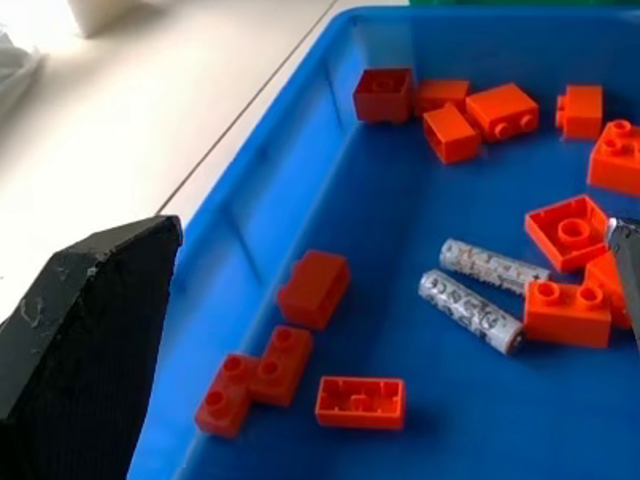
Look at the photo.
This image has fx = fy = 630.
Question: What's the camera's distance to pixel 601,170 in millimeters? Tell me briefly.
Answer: Pixel 601,170 appears at a camera distance of 284 mm.

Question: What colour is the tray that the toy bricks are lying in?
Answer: Blue

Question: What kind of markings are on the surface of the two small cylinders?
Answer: Dark, speckled markings on silver

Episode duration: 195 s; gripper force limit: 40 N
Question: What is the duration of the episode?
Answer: The episode lasts 195 s.

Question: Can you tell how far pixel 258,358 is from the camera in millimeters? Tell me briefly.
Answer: The camera sees pixel 258,358 at a depth of 252 mm.

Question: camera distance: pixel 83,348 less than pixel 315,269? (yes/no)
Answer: yes

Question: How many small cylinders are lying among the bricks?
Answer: There are two small cylinders.

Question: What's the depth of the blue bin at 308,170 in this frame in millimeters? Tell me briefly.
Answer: The blue bin at 308,170 sits 320 mm from the camera.

